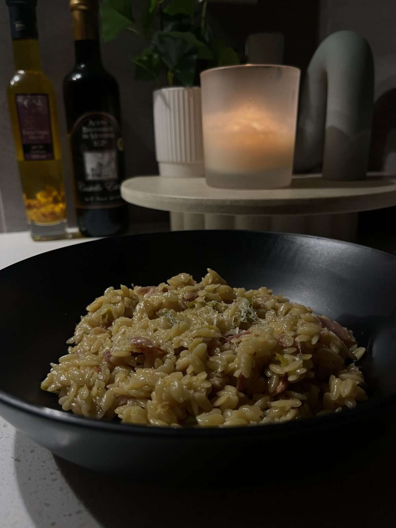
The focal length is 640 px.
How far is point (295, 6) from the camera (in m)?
0.68
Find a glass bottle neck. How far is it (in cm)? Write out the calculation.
Location: (86, 37)
Edge pixels: (82, 9), (91, 65)
Size in pixels = √((91 − 82)² + (65 − 9)²) = 57 px
True size ≈ 5.0 cm
Distance = focal length × true size / size in pixels = 640 × 5.0 / 57 = 56.1 cm
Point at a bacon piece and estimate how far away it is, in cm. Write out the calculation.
Location: (145, 346)
Edge pixels: (129, 341), (165, 353)
Size in pixels = √((165 − 129)² + (353 − 341)²) = 38 px
True size ≈ 2.1 cm
Distance = focal length × true size / size in pixels = 640 × 2.1 / 38 = 35.4 cm
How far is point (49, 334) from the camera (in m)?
0.40
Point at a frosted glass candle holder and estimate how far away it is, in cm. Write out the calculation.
Location: (249, 125)
Edge pixels: (246, 188), (253, 64)
Size in pixels = √((253 − 246)² + (188 − 64)²) = 124 px
True size ≈ 10.4 cm
Distance = focal length × true size / size in pixels = 640 × 10.4 / 124 = 53.7 cm
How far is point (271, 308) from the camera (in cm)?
40.1
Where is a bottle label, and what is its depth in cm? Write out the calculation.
Location: (97, 160)
Edge pixels: (95, 112), (99, 208)
Size in pixels = √((99 − 95)² + (208 − 112)²) = 96 px
True size ≈ 8.9 cm
Distance = focal length × true size / size in pixels = 640 × 8.9 / 96 = 59.3 cm
